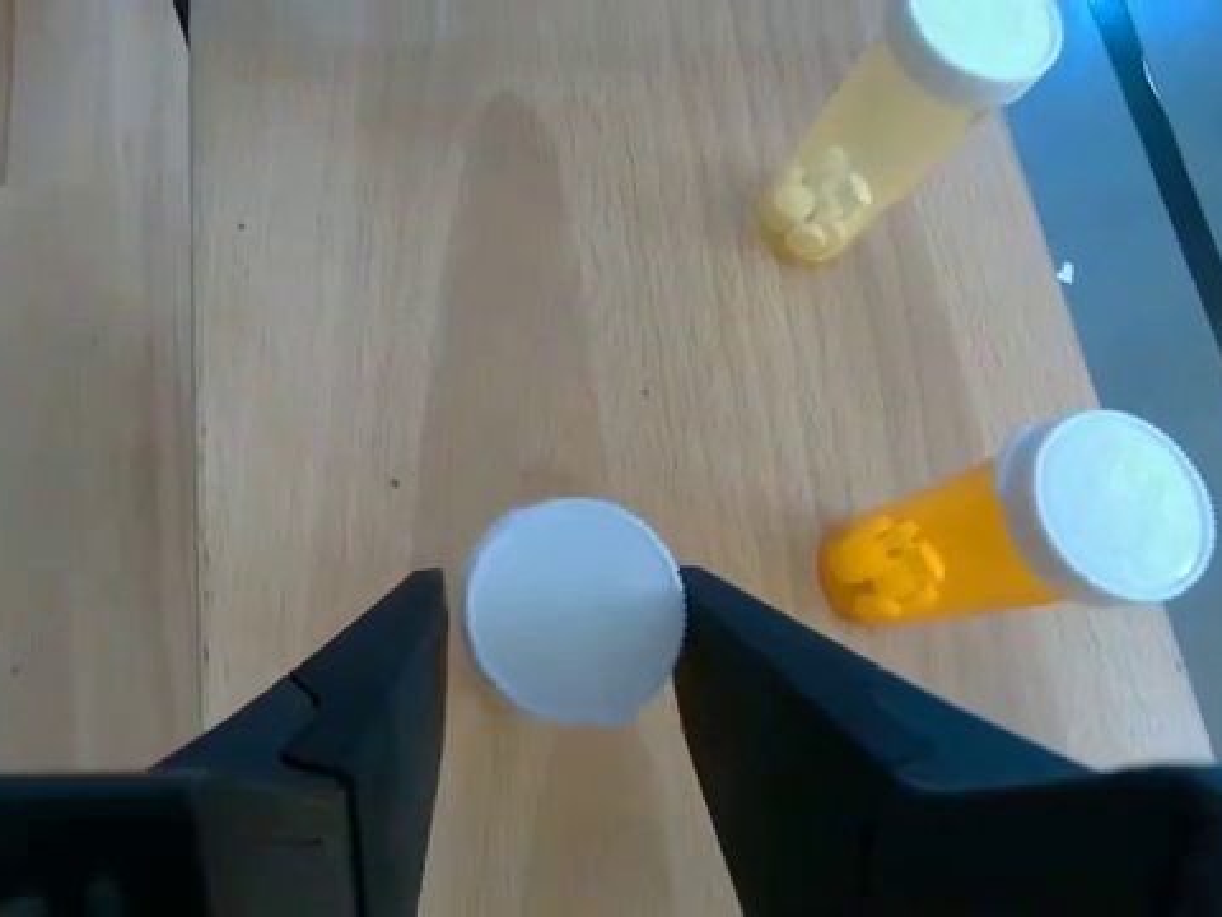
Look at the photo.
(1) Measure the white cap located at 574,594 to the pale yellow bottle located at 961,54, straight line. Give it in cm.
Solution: ~10.8 centimeters
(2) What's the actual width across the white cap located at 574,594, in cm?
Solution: It measures about 2.5 centimeters.
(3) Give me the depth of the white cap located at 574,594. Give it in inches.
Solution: Depth: 3.7 inches.
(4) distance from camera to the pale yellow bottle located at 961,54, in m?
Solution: 0.129 meters from the camera.
